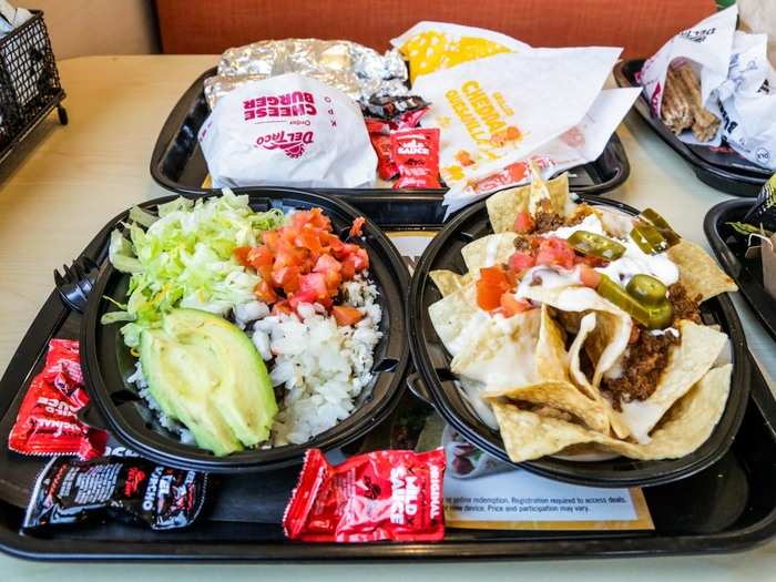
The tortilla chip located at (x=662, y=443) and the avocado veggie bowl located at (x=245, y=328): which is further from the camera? It's the avocado veggie bowl.
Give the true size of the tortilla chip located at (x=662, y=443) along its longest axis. I'd say 11.1 cm.
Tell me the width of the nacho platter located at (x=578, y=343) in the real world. 19.1 cm wide.
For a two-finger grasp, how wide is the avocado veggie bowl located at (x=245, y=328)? That'd be about 18.7 cm.
